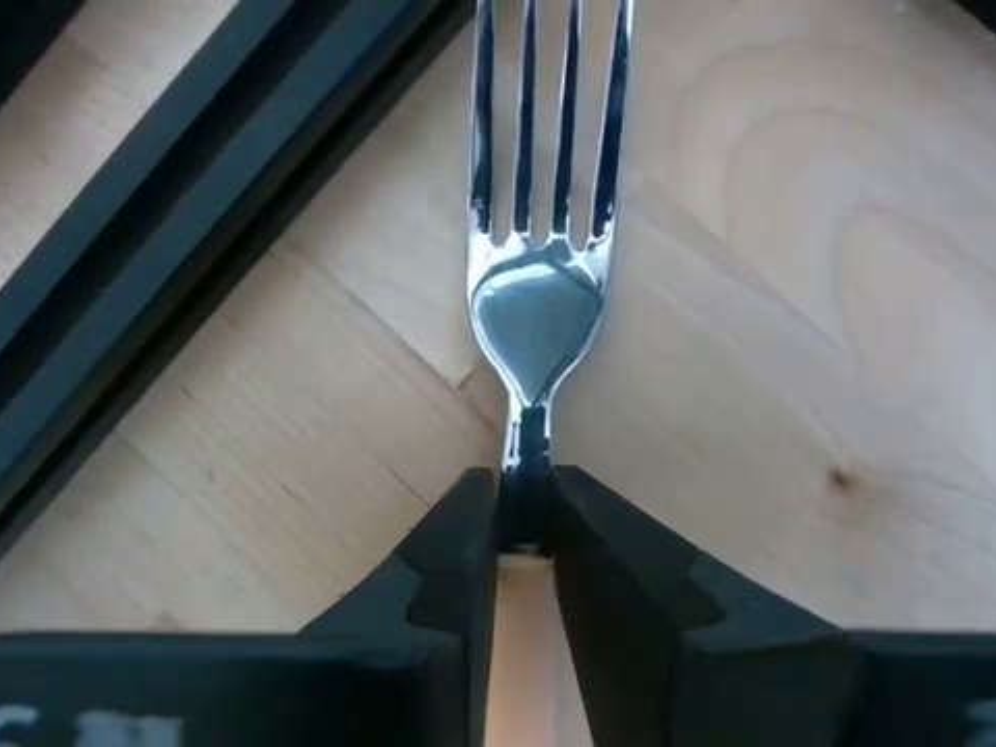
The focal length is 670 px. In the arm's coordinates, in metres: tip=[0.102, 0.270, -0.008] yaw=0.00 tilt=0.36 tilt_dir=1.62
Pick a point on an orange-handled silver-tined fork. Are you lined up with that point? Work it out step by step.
Orange-handled silver-tined fork: at (538, 316)
Where the gripper would land: (510, 492)
Gap right in the picture ~ 0.004 m
Gap up in the picture ~ 0.029 m
Picture right, in the arm's axes = (cos(yaw), sin(yaw)) = (cos(0.00), sin(0.00)) = (1.000, 0.000)
Picture up, in the arm's axes = (-sin(yaw), cos(yaw)) = (0.000, 1.000)
Move = gap right * picture right + gap up * picture up = 0.004 * (1.000, 0.000) + 0.029 * (0.000, 1.000) = (0.004, 0.029) m
New position = tip + move = (0.102, 0.270) + (0.004, 0.029) = (0.106, 0.299) m
Distance to move = sqrt(0.004**2 + 0.029**2) = 0.029 m
Lined up (within 0.02 m)? 0.029 >= 0.02, so no
